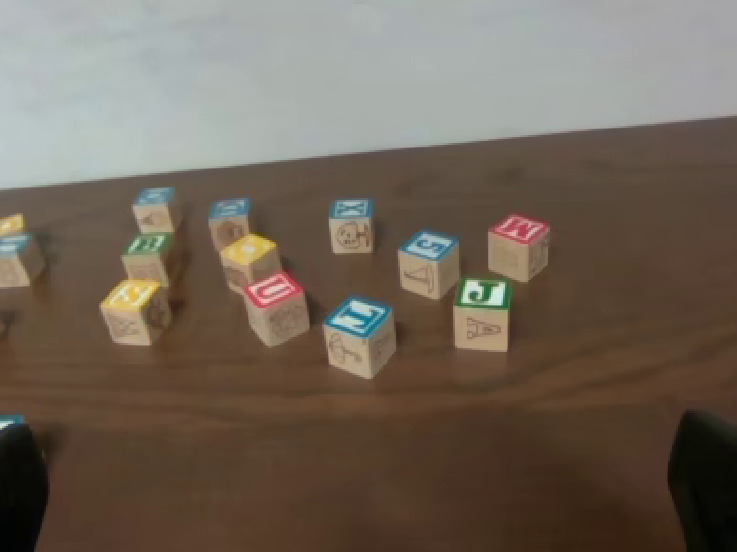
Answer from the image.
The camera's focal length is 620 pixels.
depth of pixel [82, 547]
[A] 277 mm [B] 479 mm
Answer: A
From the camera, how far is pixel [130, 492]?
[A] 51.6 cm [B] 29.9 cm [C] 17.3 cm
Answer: B
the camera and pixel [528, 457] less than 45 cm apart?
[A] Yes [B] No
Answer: A
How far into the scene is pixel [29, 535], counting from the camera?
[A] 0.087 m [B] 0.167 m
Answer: A
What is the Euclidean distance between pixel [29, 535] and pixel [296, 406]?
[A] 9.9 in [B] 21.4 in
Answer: A
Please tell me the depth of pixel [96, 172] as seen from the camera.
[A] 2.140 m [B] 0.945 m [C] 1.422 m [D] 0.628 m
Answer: D
